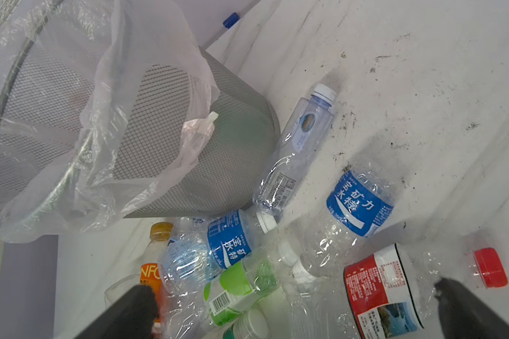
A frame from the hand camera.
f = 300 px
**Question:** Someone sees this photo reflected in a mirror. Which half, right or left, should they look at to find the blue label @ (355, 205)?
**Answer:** left

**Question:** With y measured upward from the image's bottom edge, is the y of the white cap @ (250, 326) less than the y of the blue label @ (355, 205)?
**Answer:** yes

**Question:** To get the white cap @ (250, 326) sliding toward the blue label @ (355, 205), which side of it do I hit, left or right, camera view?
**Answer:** left

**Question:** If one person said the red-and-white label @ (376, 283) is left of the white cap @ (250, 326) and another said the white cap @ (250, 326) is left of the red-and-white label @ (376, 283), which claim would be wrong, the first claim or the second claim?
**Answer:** the first claim

